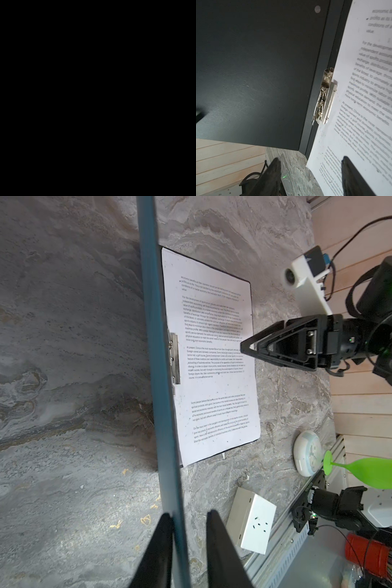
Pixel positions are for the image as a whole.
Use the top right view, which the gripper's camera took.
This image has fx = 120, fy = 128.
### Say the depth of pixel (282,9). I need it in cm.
about 15.5 cm

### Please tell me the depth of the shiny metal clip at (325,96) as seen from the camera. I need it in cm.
about 18.8 cm

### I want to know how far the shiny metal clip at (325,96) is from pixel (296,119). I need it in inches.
about 3.2 in

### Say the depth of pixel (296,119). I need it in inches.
about 9.5 in

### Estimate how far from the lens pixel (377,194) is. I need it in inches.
about 4.9 in

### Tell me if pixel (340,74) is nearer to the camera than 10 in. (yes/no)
yes

